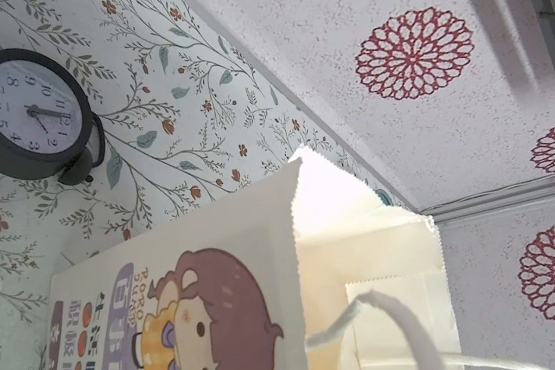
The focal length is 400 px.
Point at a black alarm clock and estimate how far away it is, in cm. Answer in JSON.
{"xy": [24, 116], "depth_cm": 30.8}
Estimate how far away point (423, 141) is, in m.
0.787
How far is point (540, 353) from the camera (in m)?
0.784
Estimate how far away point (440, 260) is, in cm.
21.6
